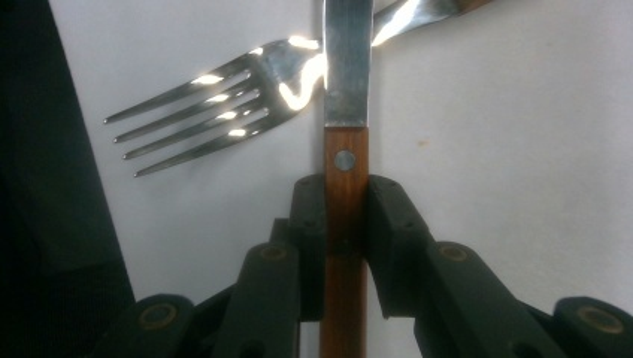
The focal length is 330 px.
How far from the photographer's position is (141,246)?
0.368ft

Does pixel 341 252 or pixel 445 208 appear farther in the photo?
pixel 445 208

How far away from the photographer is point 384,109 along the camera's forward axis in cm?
10.8

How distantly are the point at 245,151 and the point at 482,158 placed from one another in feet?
0.27

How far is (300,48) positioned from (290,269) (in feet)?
0.23

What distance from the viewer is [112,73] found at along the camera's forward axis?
10.3 cm

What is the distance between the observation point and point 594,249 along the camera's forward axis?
4.70 inches

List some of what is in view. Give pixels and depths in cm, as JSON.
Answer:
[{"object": "fork", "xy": [224, 85], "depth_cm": 10.5}]

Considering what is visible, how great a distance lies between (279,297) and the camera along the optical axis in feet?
0.18

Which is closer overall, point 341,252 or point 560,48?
point 341,252

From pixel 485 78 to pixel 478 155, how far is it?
26 mm

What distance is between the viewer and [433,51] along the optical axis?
10.6 centimetres

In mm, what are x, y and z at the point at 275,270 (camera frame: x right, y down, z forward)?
(-8, 17, 61)

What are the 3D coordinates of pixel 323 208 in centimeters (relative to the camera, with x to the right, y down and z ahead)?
(0.2, 0.7, 7.7)

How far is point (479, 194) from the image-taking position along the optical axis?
0.11 meters

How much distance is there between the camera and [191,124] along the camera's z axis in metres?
0.11
